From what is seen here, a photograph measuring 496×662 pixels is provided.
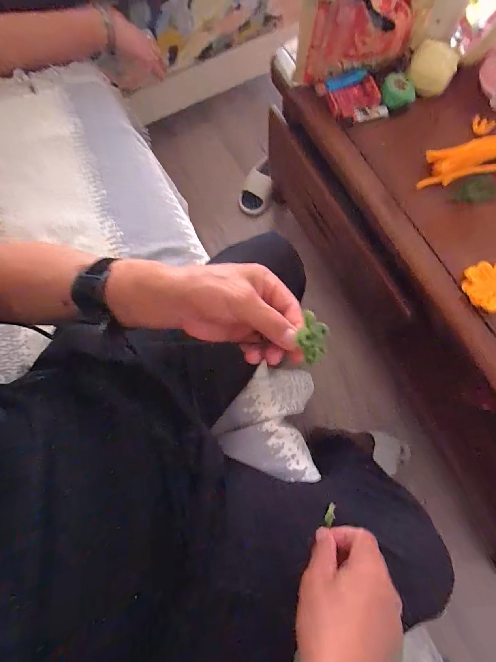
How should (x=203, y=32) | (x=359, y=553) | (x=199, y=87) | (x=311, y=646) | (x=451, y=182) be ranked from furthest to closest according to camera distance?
(x=199, y=87) → (x=203, y=32) → (x=451, y=182) → (x=359, y=553) → (x=311, y=646)

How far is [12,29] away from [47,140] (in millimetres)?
287

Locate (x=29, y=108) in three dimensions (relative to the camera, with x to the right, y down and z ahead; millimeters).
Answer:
(-452, -462, 639)

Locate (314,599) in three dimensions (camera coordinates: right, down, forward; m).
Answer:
(0.057, 0.224, 0.262)

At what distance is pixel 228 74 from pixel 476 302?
3.538 feet

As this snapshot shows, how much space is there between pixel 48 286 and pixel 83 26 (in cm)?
73.3

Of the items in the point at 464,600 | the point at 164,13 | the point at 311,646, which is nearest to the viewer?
the point at 311,646

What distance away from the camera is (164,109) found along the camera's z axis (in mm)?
1055

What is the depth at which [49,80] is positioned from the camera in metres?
0.64

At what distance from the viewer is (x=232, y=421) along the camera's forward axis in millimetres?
491

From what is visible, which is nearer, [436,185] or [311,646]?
[311,646]

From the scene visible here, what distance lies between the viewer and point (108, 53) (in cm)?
72.4

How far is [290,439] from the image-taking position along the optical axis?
0.50m

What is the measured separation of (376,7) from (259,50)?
2.237 ft

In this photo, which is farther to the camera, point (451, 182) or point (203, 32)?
point (203, 32)

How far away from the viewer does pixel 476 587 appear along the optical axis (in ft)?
3.32

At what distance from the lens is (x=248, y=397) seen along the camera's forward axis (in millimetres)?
494

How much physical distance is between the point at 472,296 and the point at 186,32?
42.26 inches

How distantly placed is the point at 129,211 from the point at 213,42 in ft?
2.62

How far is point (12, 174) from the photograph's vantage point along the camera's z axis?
592 millimetres

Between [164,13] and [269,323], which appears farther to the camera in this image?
[164,13]

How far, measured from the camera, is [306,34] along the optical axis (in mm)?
515

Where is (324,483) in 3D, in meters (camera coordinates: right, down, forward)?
(0.112, 0.220, 0.447)
